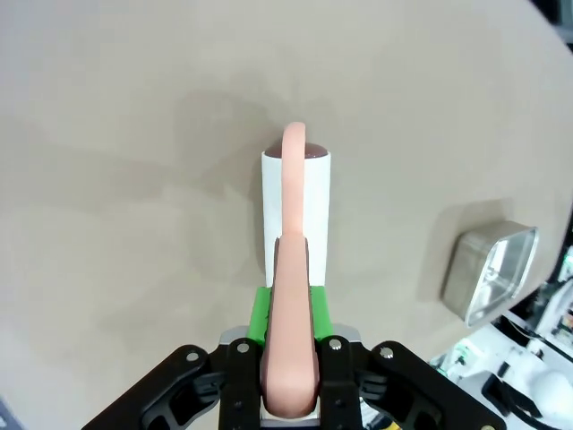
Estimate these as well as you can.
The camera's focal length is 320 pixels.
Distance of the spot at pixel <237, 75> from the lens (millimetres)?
Its depth is about 197 millimetres.
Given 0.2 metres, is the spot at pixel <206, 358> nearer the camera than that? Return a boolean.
true
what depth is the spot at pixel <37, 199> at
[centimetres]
The camera is 16.4 centimetres from the spot at pixel <37, 199>.
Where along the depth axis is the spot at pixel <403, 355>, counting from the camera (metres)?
Maybe 0.099 metres.
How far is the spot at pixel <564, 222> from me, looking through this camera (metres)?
Approximately 0.654 metres.
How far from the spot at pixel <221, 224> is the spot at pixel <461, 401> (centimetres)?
approx 19.0 centimetres
